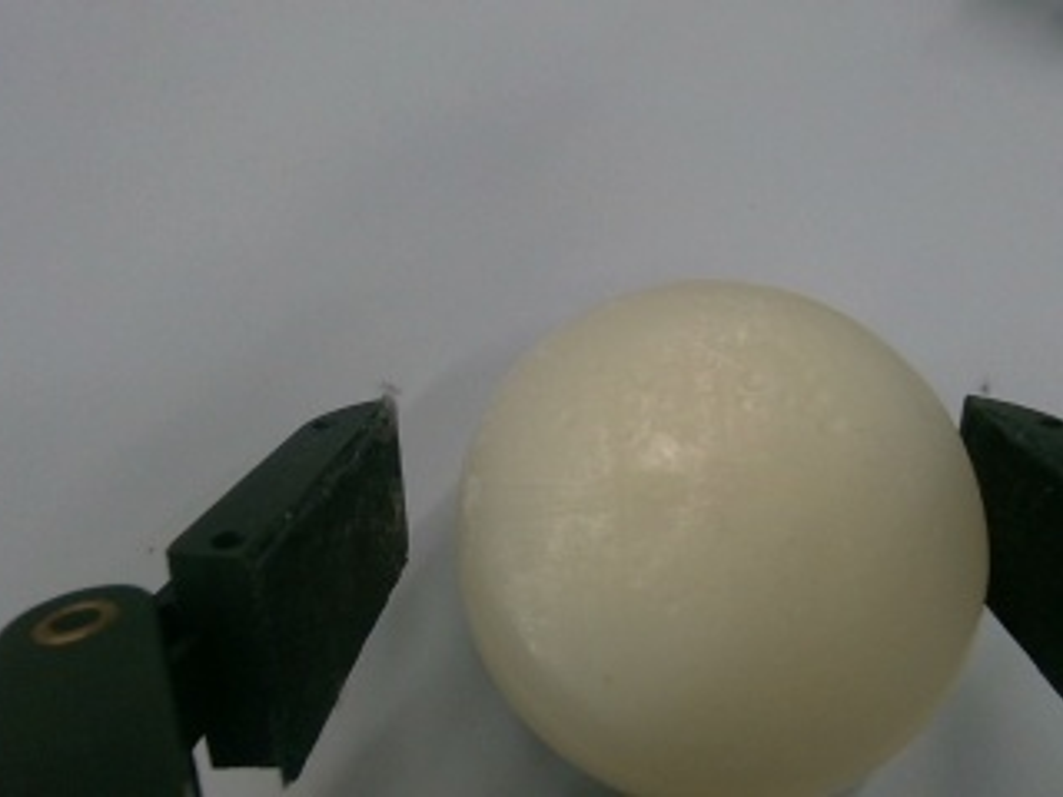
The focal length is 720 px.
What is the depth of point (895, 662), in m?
0.080
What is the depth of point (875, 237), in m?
0.142
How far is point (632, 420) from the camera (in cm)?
8.7
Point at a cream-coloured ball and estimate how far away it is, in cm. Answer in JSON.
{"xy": [725, 539], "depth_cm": 8.0}
